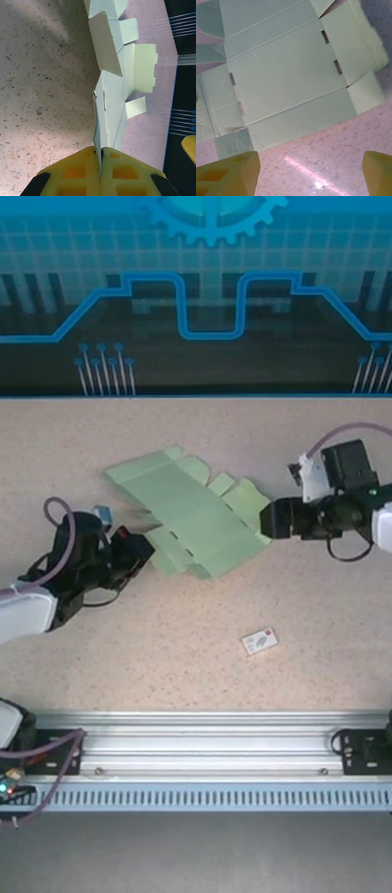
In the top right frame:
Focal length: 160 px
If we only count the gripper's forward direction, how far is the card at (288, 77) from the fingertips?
13.7 centimetres.

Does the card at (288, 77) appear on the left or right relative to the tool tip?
Left.

